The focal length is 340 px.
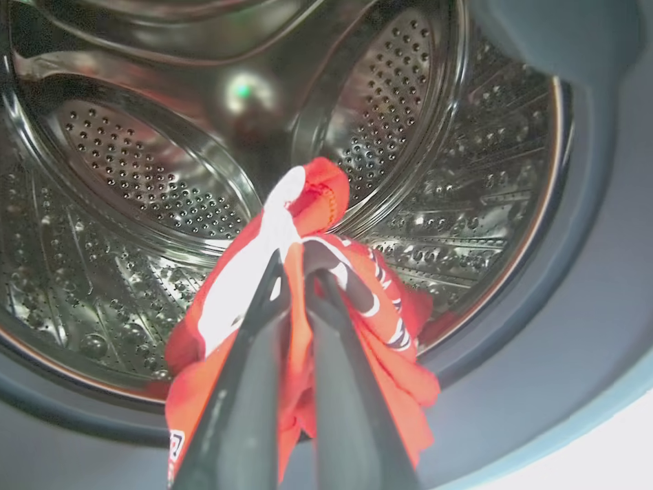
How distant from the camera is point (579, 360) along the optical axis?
184mm

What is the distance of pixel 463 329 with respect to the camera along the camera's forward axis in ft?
0.89

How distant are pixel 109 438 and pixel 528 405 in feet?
0.83

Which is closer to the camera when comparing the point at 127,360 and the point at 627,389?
the point at 627,389

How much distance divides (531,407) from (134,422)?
25.0cm

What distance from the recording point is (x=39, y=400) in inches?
6.86

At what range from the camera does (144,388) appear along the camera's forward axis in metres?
0.24

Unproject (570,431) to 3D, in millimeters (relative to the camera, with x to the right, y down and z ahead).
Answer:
(131, 100, 186)

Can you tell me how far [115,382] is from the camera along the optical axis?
0.758 feet

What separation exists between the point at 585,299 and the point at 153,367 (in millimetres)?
295

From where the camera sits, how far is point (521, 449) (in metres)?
0.20

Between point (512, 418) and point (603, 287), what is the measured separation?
96 millimetres

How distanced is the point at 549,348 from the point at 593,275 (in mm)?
53

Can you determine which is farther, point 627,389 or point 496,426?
point 496,426

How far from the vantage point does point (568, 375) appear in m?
0.19

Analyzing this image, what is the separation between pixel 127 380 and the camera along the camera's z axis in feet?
0.79

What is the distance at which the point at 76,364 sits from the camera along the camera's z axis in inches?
8.36

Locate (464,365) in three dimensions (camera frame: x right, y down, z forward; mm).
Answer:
(99, 86, 251)

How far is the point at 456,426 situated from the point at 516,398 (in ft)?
0.15

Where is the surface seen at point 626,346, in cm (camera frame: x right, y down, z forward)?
(13.8, 4.7, 16.0)
